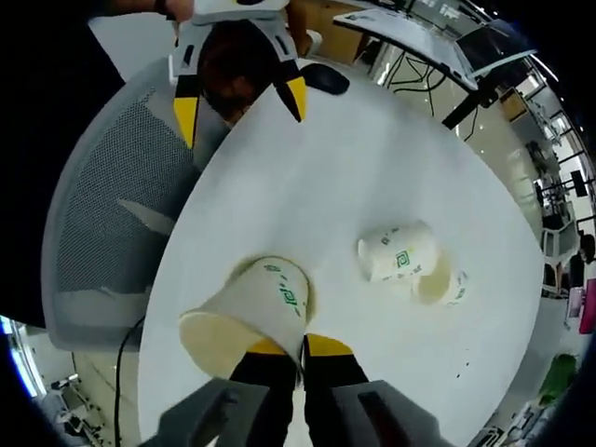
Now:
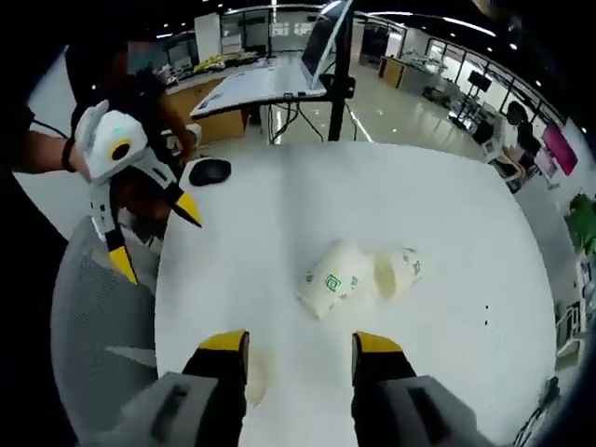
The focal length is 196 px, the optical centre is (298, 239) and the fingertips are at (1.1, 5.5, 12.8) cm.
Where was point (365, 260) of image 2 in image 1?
[434, 257]
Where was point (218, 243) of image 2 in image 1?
[300, 151]
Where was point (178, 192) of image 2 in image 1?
[294, 73]
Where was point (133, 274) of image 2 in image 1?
[192, 134]
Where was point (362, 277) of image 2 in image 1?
[424, 270]
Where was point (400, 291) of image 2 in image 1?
[438, 304]
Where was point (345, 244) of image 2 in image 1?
[430, 232]
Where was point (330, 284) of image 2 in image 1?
[400, 259]
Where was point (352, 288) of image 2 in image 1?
[411, 273]
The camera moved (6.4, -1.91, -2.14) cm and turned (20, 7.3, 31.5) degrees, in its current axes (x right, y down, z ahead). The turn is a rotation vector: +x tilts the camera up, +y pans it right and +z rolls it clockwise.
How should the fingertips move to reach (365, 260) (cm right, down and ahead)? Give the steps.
Same point in image 1: (434, 257)
Lens distortion: too large to triangulate
Depth by eye: about 22.8 cm
Right of the camera: about 8.1 cm
Down from the camera: about 2.5 cm
Offset = (right, down, depth) - fingertips = (8.1, 2.5, 22.8) - (1.1, 5.5, 12.8) = (7.0, -3.0, 10.0) cm
If I closed now, would that point be between the fingertips? no
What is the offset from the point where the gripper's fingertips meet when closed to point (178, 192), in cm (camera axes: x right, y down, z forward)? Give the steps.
Same point in image 1: (294, 73)
Lens distortion: too large to triangulate
Depth by eye: about 20.9 cm
Right of the camera: about -15.3 cm
Down from the camera: about -6.0 cm
Offset = (right, down, depth) - fingertips = (-15.3, -6.0, 20.9) - (1.1, 5.5, 12.8) = (-16.4, -11.5, 8.1) cm
If I closed now, would that point be between the fingertips? no
